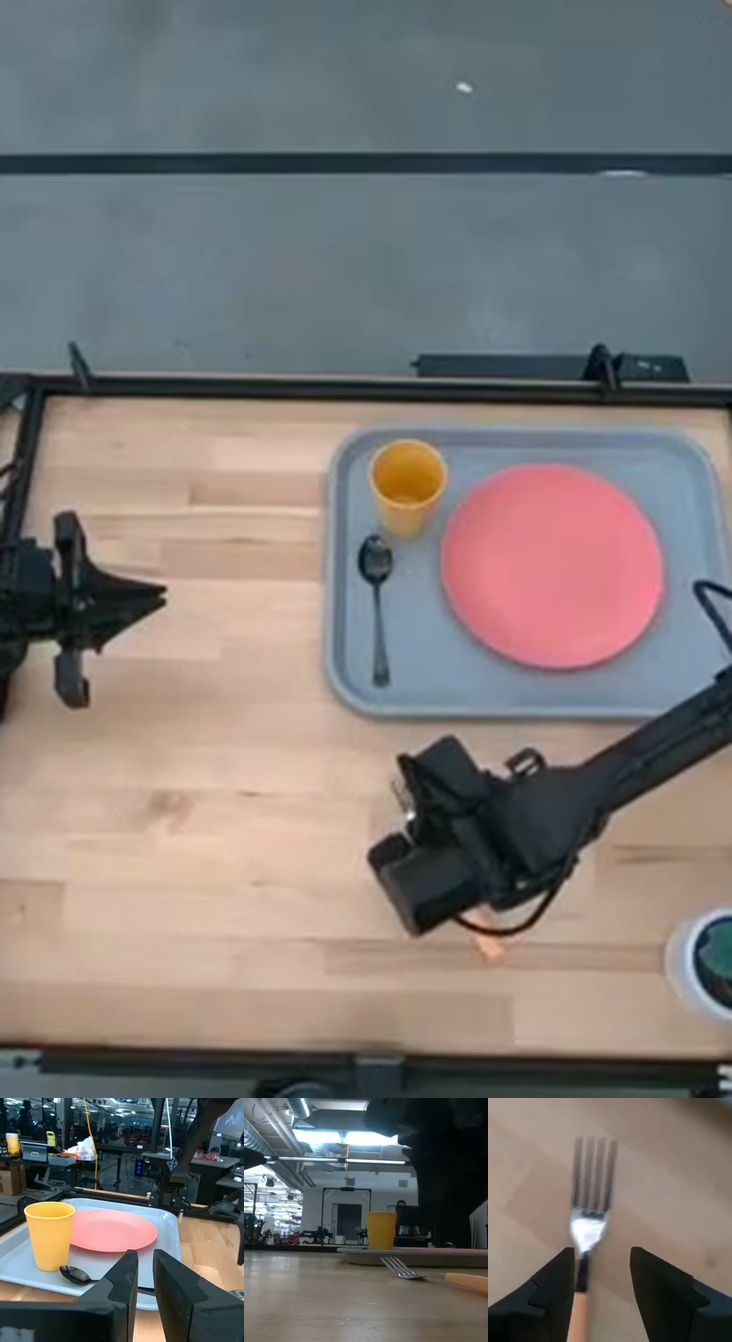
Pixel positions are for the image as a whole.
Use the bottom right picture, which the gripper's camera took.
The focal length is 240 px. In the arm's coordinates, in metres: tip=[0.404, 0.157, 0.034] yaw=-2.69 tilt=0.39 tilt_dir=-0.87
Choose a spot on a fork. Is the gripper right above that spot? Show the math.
Fork: at (589, 1222)
Going straight down, the gripper lands at: (606, 1244)
Offset right in the picture ≈ -0.011 m
Offset up in the picture ≈ 0.014 m
Picture right, in the arm's axes = (cos(yaw), sin(yaw)) = (cos(-2.69), sin(-2.69)) = (-0.900, -0.436)
Picture up, in the arm's axes = (-sin(yaw), cos(yaw)) = (0.436, -0.900)
Move = offset right * picture right + offset up * picture up = -0.011 * (-0.900, -0.436) + 0.014 * (0.436, -0.900) = (0.016, -0.008) m
Target = tip + move = (0.404, 0.157) + (0.016, -0.008) = (0.420, 0.149) m
Distance to move = sqrt(0.016^2 + (-0.008)^2) = 0.018 m
Lined up (within 0.02 m)? 0.018 < 0.02, so yes
